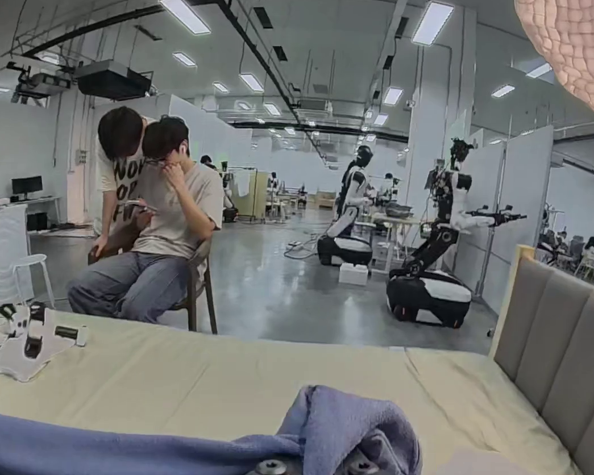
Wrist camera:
Q: Can you tell me which is farther away, the spot at (541, 119) or the spot at (97, 162)? Reply in plain English.
A: I think the spot at (541, 119).
Q: Quick one: depth of the spot at (429, 232)? I need it in m. Reply in plain English.
A: Approximately 2.55 m.
Q: how much deeper in the frame is the spot at (538, 115) than the spot at (162, 305)
I need it in m. Reply in plain English.
A: It's 4.69 m deeper.
